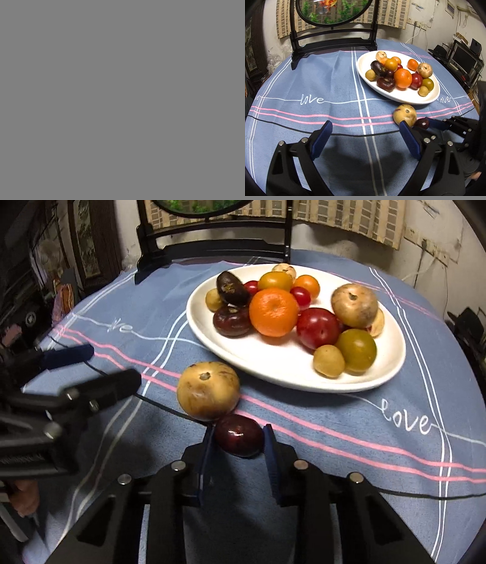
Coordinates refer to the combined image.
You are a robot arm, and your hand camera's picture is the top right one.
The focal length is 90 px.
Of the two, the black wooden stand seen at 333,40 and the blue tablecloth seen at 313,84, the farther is the black wooden stand.
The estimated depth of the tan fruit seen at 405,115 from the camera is 14.2 cm.
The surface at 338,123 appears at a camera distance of 15.4 cm.
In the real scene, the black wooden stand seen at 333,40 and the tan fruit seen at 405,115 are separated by 36.7 cm, point to point.
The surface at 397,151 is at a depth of 12.8 cm.
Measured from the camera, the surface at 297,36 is 25.0 cm away.
